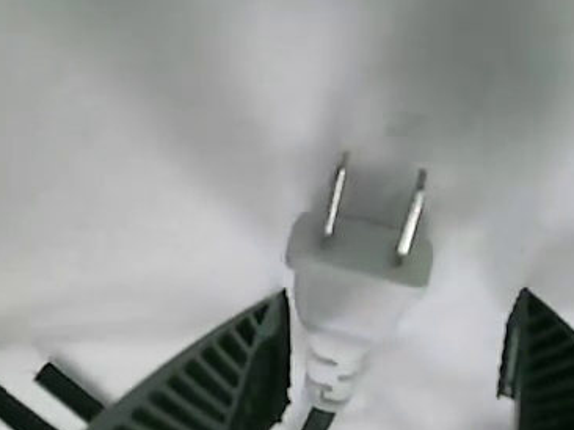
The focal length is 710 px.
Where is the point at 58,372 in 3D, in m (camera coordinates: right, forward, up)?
(-0.050, 0.163, -0.035)

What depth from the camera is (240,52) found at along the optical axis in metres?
0.12

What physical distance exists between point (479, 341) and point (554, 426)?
0.129 feet

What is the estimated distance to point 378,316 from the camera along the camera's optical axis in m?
0.12

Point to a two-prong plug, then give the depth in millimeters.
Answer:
(363,258), 118 millimeters

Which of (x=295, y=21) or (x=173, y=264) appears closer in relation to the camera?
(x=295, y=21)

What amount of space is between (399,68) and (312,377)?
0.06 metres

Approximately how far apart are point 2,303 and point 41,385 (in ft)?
0.07

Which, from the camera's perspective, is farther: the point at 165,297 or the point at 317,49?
the point at 165,297

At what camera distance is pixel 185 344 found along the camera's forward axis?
0.15 metres

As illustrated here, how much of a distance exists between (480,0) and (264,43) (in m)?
0.03

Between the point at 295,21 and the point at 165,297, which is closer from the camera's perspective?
the point at 295,21

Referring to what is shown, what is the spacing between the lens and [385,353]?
5.43 inches

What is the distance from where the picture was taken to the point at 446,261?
12.4 centimetres

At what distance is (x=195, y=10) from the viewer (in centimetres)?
11.4

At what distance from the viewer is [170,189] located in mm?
132

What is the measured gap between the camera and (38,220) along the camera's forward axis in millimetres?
144

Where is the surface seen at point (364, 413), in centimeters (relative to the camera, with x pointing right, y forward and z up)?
(1.6, 14.7, -4.1)
